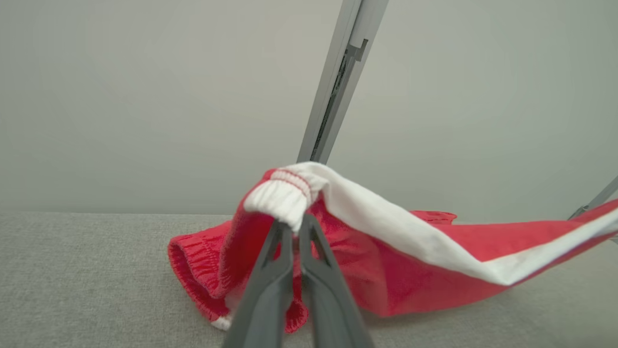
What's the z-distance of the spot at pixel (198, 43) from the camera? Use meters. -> 0.444
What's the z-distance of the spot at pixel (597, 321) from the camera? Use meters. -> 0.281
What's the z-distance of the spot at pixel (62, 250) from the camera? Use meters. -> 0.190
